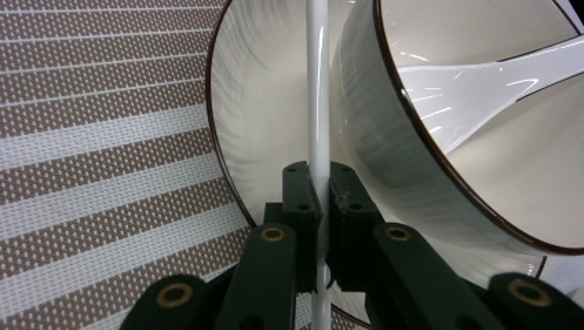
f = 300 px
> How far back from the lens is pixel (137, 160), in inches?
The camera sees pixel (137, 160) at a depth of 4.5in.
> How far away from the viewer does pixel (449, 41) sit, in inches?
Pixel (449, 41) lies at roughly 5.4in from the camera.
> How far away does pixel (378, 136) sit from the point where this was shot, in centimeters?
In this image, the depth of pixel (378, 136) is roughly 8.4cm.
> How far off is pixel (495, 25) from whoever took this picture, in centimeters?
Pixel (495, 25) has a depth from the camera of 13.1cm.
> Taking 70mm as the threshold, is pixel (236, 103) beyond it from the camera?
Yes.
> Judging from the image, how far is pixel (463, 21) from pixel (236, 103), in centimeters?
The Euclidean distance from pixel (463, 21) to pixel (236, 103) measures 10.7cm.
